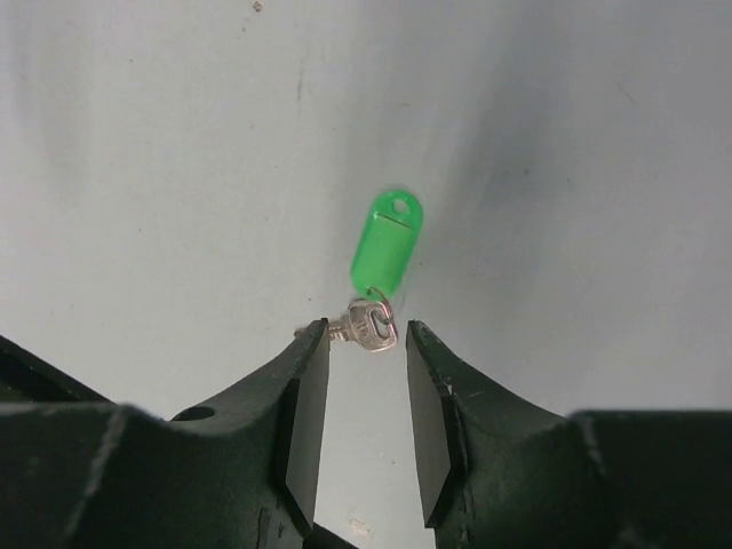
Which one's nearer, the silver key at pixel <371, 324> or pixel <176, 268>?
silver key at pixel <371, 324>

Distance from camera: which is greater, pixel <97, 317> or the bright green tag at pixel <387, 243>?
pixel <97, 317>

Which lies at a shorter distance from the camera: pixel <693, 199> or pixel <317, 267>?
pixel <693, 199>

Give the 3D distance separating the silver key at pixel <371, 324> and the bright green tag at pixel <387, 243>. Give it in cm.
3.9

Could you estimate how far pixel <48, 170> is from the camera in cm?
25.5

